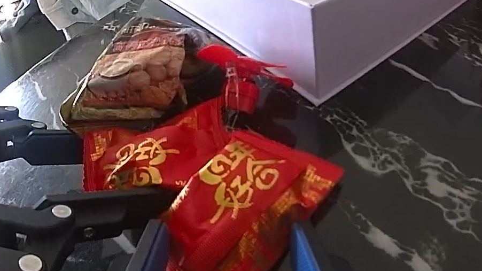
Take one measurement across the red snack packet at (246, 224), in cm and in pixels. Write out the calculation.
Real size ≈ 4.6 cm
Opposite edges: (188, 180), (283, 252)
Size in the image = √((283 − 188)² + (252 − 180)²) = 119 px
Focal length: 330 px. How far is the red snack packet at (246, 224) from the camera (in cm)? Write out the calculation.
Depth = focal length × real size ÷ size in the image = 330 × 4.6 ÷ 119 = 12.8 cm
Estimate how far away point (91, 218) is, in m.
0.111
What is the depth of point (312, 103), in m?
0.175
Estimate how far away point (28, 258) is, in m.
0.077
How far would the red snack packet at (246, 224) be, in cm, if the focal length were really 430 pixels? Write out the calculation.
Depth = focal length × real size ÷ size in the image = 430 × 4.6 ÷ 119 = 16.6 cm
